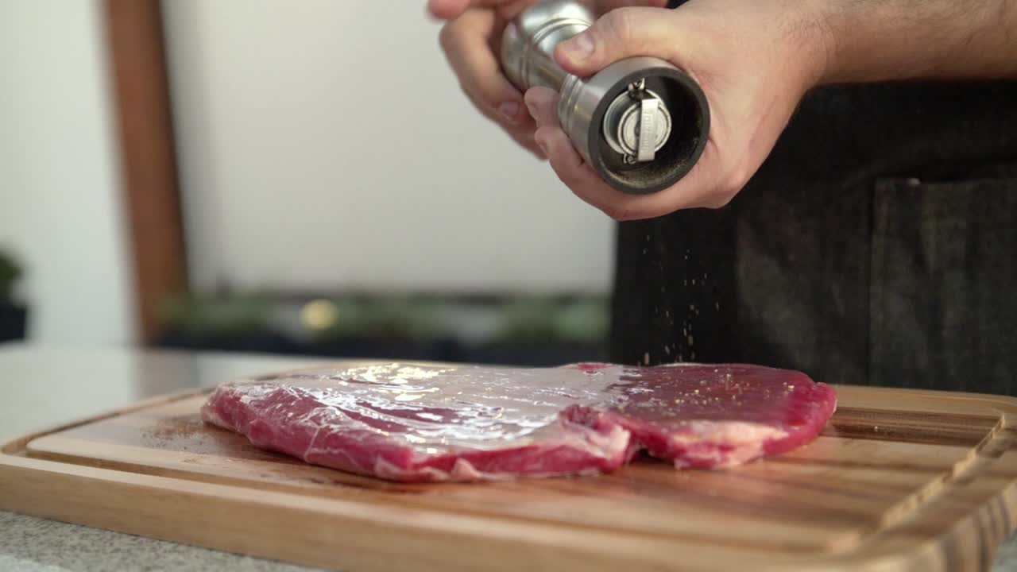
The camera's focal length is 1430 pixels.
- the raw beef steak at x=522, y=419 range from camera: 67.7 cm.
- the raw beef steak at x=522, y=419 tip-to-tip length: 30.0 cm.
